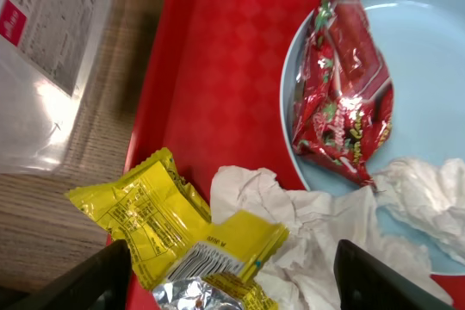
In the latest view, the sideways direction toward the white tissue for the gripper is right.
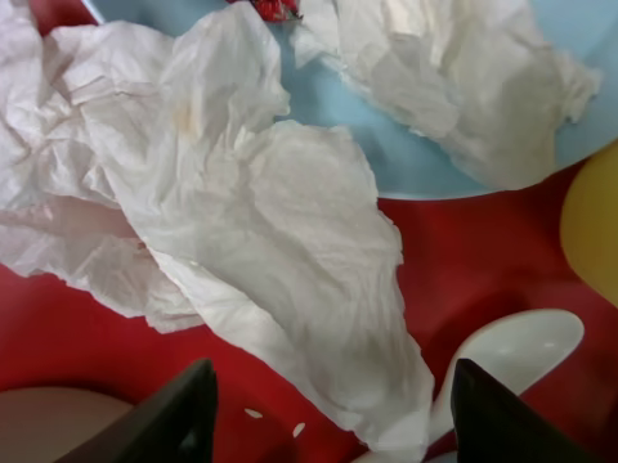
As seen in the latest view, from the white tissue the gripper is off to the right.
